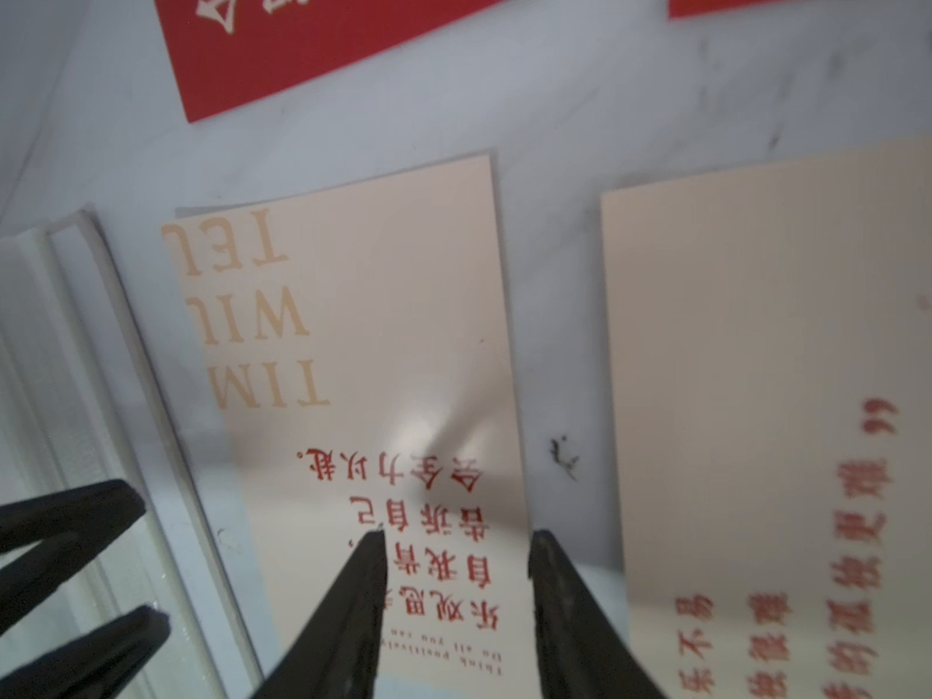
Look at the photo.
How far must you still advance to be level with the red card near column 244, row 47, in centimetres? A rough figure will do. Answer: Roughly 5 cm.
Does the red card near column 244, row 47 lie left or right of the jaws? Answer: Left!
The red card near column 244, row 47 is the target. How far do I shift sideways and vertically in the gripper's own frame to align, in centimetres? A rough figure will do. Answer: Left by 5 cm, up by 10 cm.
